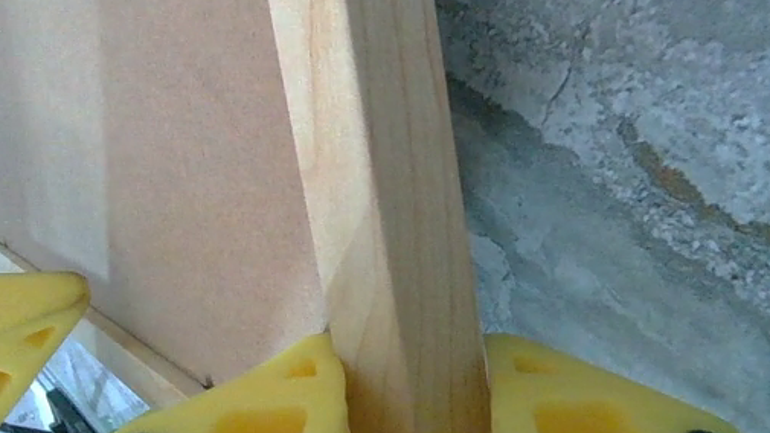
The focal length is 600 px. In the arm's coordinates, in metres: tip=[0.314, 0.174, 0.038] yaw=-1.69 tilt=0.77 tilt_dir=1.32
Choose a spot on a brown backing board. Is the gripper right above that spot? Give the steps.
Brown backing board: pixel (101, 72)
Spot straight below the gripper: (513, 297)
Error right in the image ≈ -0.114 m
Error up in the image ≈ 0.031 m
Image right, in the arm's axes = (cos(yaw), sin(yaw)) = (cos(-1.69), sin(-1.69)) = (-0.119, -0.993)
Image up, in the arm's axes = (-sin(yaw), cos(yaw)) = (0.993, -0.119)
Move = error right × image right + error up × image up = -0.114 × (-0.119, -0.993) + 0.031 × (0.993, -0.119) = (0.044, 0.110) m
Target = tip + move = (0.314, 0.174) + (0.044, 0.110) = (0.358, 0.284) m
Length of the move = √(0.044² + 0.110²) = 0.118 m
Lined up (within 0.02 m)? 0.118 ≥ 0.02, so no
